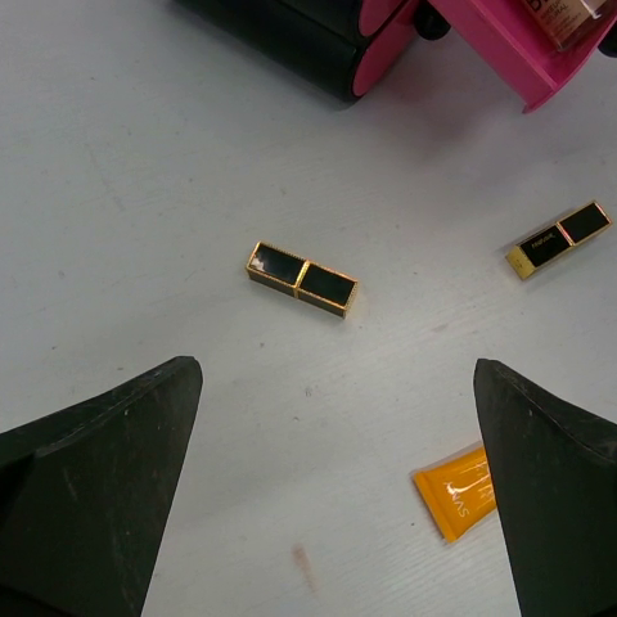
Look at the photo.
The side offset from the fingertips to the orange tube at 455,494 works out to 2.7in right.
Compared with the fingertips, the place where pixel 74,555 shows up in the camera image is lower.
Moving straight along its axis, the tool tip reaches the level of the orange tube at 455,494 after 1.2in.
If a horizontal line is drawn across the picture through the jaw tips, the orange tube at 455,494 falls below it.
